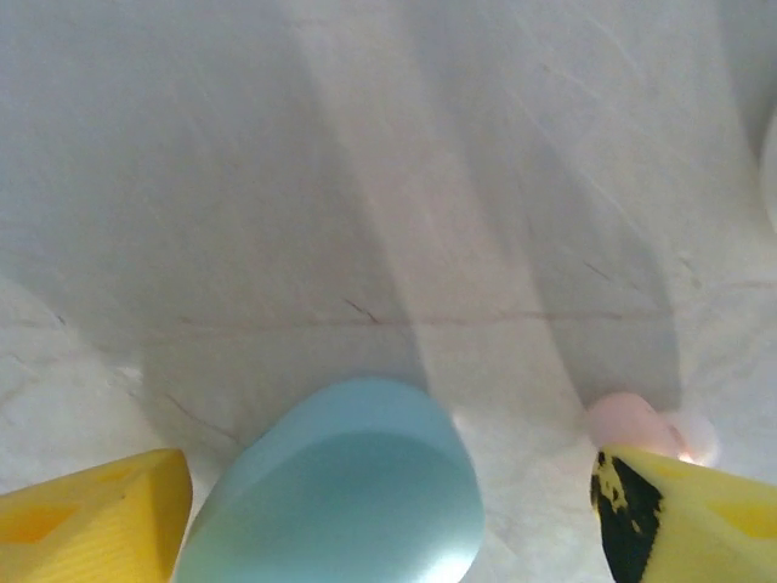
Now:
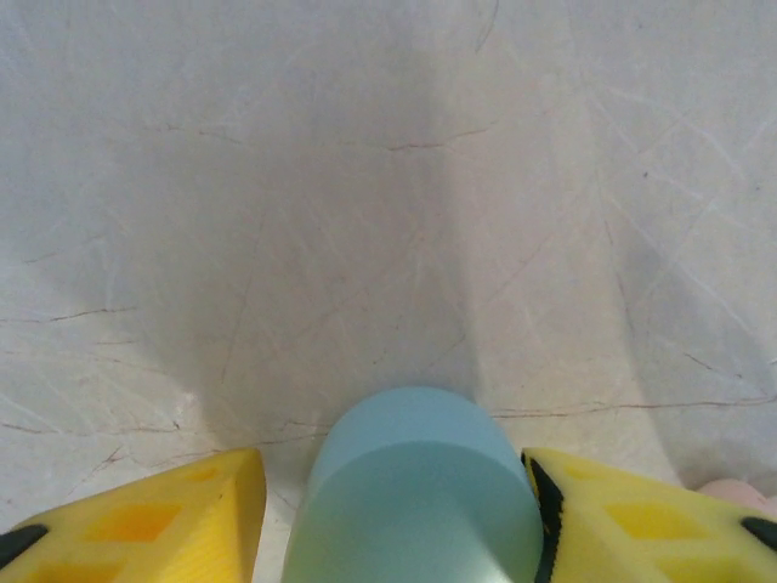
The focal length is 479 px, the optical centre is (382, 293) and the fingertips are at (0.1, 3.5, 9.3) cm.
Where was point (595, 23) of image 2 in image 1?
out of view
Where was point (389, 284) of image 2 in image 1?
[284, 173]
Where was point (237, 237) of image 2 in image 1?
[122, 112]
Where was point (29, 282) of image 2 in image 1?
out of view
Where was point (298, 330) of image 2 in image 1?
[191, 219]
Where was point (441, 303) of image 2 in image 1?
[339, 195]
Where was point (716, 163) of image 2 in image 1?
[615, 60]
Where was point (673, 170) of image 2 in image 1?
[572, 65]
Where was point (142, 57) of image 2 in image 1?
out of view
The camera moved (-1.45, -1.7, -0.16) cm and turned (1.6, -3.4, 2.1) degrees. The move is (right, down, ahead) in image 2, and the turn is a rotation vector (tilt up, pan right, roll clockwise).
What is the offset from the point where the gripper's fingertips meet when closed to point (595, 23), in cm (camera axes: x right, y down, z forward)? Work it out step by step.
In image 1: out of view, so can't triangulate
Depth by eye ≈ 7.7 cm
Right of the camera = (x - centre x) * depth / focal length = (595 - 382) * 7.7 / 479 = 3.4 cm
Down from the camera = (y - centre y) * depth / focal length = (23 - 293) * 7.7 / 479 = -4.3 cm
From the fingertips = (right, down, depth) - fingertips = (3.4, -4.3, 7.7) - (0.1, 3.5, 9.3) = (3.3, -7.8, -1.6) cm
Between the fingers? no
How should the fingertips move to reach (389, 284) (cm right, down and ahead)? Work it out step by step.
In image 1: (284, 173)
Lens distortion: small
Without the rotation = (284, 173) rotated by (-1.6, 3.4, -2.1) degrees = (310, 191)
Parallax in y = 191 - 284 = -93 px
Pixels from centre = 191 - 293 = -102 px
Depth = (focal length * move down - pixels from centre * move ahead) / parallax = (479 * (-1.7) - (-102) * (-0.16)) / (-93) = (-814.3 - 16.32) / (-93) = -830.62 / (-93) = 8.9 cm
Right of the camera = (x - centre x) * depth / focal length = (389 - 382) * 8.9 / 479 = 0.1 cm
Down from the camera = (y - centre y) * depth / focal length = (284 - 293) * 8.9 / 479 = -0.2 cm
From the fingertips = (right, down, depth) - fingertips = (0.1, -0.2, 8.9) - (0.1, 3.5, 9.3) = (0.0, -3.7, -0.4) cm
Between the fingers? no
